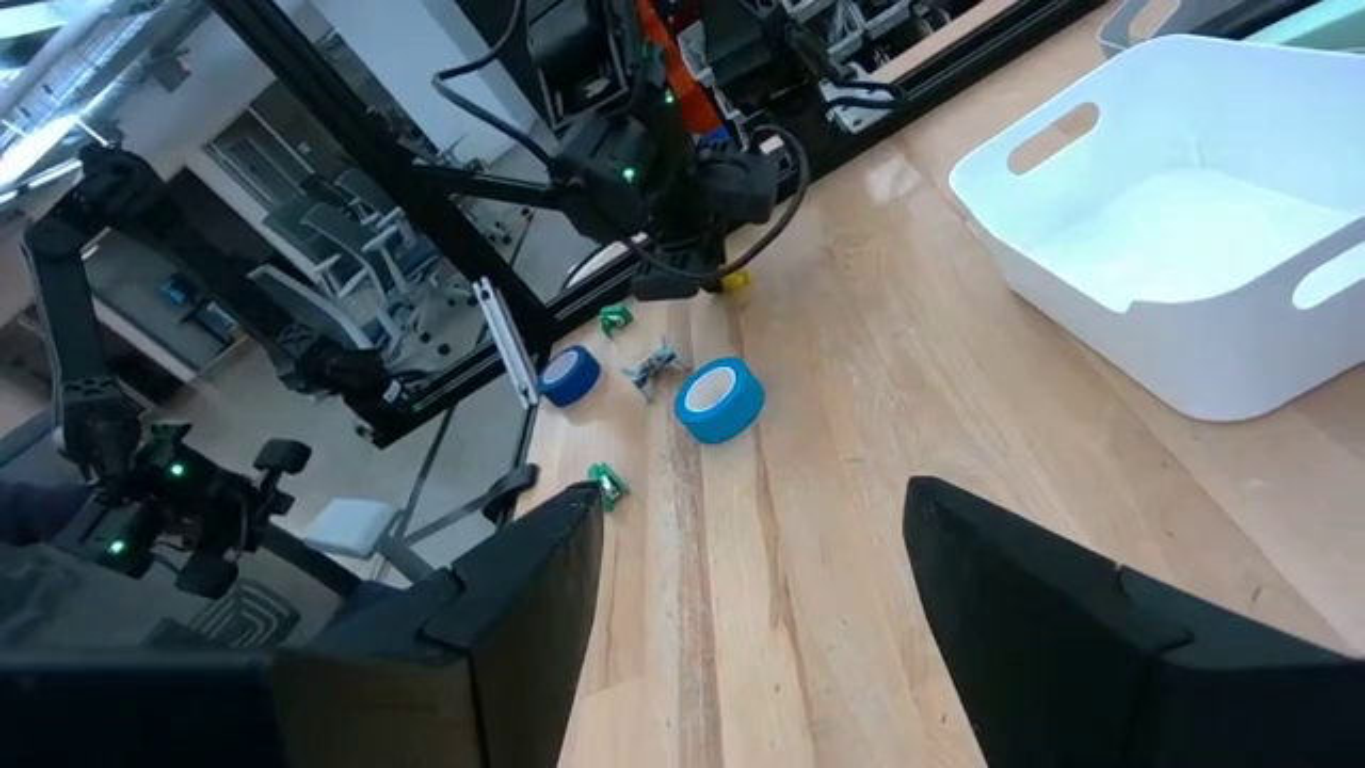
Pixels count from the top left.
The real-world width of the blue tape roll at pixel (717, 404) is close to 5.6 centimeters.
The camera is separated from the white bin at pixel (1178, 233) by 37.5 centimeters.
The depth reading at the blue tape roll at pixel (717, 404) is 47.4 centimeters.
